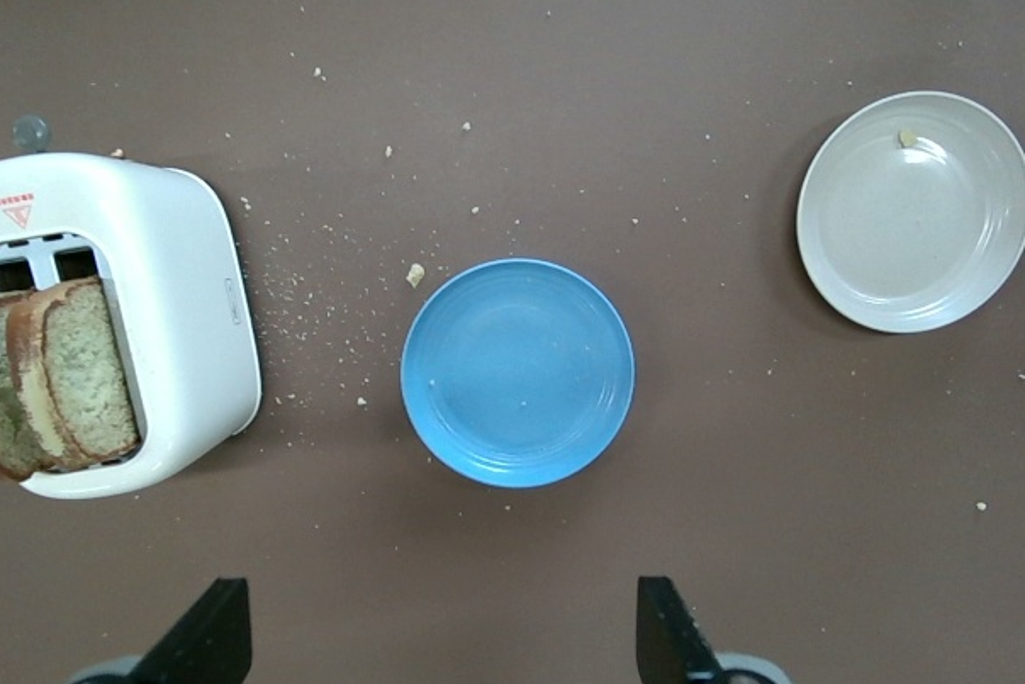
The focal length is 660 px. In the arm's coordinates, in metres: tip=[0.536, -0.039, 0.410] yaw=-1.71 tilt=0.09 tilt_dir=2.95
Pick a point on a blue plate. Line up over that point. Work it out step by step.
Blue plate: pixel (518, 353)
Going straight down, the gripper lands at: (477, 332)
Gap right in the image ≈ 0.035 m
Gap up in the image ≈ -0.020 m
Image right, in the arm's axes = (cos(yaw), sin(yaw)) = (cos(-1.71), sin(-1.71)) = (-0.139, -0.990)
Image up, in the arm's axes = (-sin(yaw), cos(yaw)) = (0.990, -0.139)
Move = gap right · image right + gap up · image up = 0.035 · (-0.139, -0.990) + (-0.020) · (0.990, -0.139) = (-0.025, -0.032) m
New position = tip + move = (0.536, -0.039) + (-0.025, -0.032) = (0.511, -0.071) m
Length of the move = √((-0.025)² + (-0.032)²) = 0.041 m
Lined up to begin with (within 0.02 m)? 0.041 ≥ 0.02, so no
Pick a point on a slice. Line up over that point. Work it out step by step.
Slice: pixel (61, 340)
Going straight down, the gripper lands at: (477, 332)
Gap right in the image ≈ -0.228 m
Gap up in the image ≈ 0.033 m
Image right, in the arm's axes = (cos(yaw), sin(yaw)) = (cos(-1.71), sin(-1.71)) = (-0.139, -0.990)
Image up, in the arm's axes = (-sin(yaw), cos(yaw)) = (0.990, -0.139)
Move = gap right · image right + gap up · image up = -0.228 · (-0.139, -0.990) + 0.033 · (0.990, -0.139) = (0.064, 0.221) m
New position = tip + move = (0.536, -0.039) + (0.064, 0.221) = (0.600, 0.182) m
Length of the move = √(0.064² + 0.221²) = 0.230 m
Lined up to begin with (within 0.02 m)? 0.230 ≥ 0.02, so no
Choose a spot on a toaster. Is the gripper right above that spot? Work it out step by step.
Toaster: pixel (31, 221)
Going straight down, the gripper lands at: (477, 332)
Gap right in the image ≈ -0.268 m
Gap up in the image ≈ 0.099 m
Image right, in the arm's axes = (cos(yaw), sin(yaw)) = (cos(-1.71), sin(-1.71)) = (-0.139, -0.990)
Image up, in the arm's axes = (-sin(yaw), cos(yaw)) = (0.990, -0.139)
Move = gap right · image right + gap up · image up = -0.268 · (-0.139, -0.990) + 0.099 · (0.990, -0.139) = (0.135, 0.252) m
New position = tip + move = (0.536, -0.039) + (0.135, 0.252) = (0.671, 0.213) m
Length of the move = √(0.135² + 0.252²) = 0.286 m
Lined up (within 0.02 m)? 0.286 ≥ 0.02, so no
